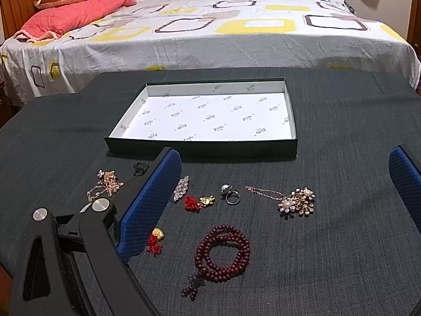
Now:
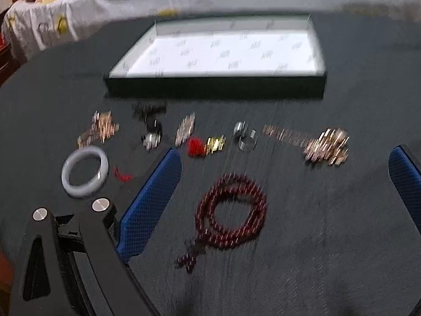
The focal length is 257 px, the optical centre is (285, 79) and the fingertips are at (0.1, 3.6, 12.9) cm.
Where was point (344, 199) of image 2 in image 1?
[312, 241]
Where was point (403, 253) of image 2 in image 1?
[364, 279]
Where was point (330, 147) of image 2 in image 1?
[300, 202]
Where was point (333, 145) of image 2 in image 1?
[302, 200]
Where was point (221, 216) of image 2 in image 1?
[214, 257]
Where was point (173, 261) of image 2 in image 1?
[179, 292]
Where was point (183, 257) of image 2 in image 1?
[188, 288]
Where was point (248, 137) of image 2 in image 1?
[233, 195]
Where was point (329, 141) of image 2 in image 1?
[299, 197]
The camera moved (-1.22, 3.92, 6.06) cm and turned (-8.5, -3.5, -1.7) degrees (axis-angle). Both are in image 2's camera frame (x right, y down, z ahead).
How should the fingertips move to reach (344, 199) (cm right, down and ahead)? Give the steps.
Match in image 1: (312, 241)
Lens distortion: too large to triangulate
Depth by eye ~ 20.9 cm
Right of the camera ~ 5.4 cm
Down from the camera ~ 10.9 cm
From the fingertips = (right, down, depth) - fingertips = (5.4, 10.9, 20.9) - (0.1, 3.6, 12.9) = (5.3, 7.3, 8.0) cm
Is that point where the fingertips would close? no
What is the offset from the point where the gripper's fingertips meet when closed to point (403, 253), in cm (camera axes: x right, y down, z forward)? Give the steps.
Match in image 1: (364, 279)
Lens distortion: too large to triangulate
Depth by eye ~ 15.7 cm
Right of the camera ~ 9.7 cm
Down from the camera ~ 14.2 cm
From the fingertips = (right, down, depth) - fingertips = (9.7, 14.2, 15.7) - (0.1, 3.6, 12.9) = (9.6, 10.6, 2.8) cm
Is that point where the fingertips would close? no
